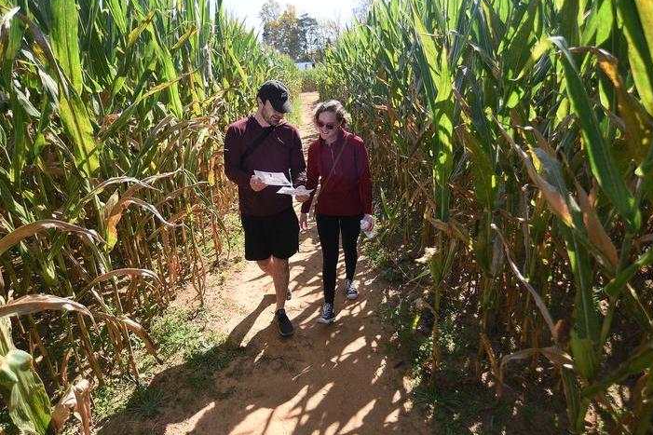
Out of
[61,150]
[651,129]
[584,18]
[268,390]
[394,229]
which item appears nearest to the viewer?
[651,129]

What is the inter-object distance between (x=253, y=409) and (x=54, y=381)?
1.12 metres

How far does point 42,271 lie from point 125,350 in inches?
42.9

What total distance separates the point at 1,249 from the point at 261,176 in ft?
4.49

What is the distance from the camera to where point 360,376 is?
2.34m

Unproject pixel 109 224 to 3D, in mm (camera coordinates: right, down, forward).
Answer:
(-913, 32, 1686)

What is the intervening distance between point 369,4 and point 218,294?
4351 millimetres

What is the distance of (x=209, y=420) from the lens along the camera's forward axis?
208 cm

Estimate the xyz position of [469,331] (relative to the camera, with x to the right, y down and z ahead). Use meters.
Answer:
(0.92, 0.73, 2.57)

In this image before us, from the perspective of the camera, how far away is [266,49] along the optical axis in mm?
12079

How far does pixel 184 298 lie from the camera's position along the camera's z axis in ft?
10.3

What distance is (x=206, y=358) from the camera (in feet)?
8.22

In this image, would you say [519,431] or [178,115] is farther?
[178,115]

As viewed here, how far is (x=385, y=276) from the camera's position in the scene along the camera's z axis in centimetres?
340

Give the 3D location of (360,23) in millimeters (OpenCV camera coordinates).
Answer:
(446, -2574, 5348)

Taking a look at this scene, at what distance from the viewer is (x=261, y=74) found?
7.97 m

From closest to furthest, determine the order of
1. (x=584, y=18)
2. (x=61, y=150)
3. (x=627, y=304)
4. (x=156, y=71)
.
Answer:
(x=627, y=304)
(x=584, y=18)
(x=61, y=150)
(x=156, y=71)

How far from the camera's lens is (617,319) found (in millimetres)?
2461

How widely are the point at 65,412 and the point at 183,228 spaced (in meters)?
2.21

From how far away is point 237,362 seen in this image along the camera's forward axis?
98.0 inches

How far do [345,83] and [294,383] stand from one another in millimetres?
6461

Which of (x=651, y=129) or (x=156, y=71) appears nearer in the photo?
(x=651, y=129)
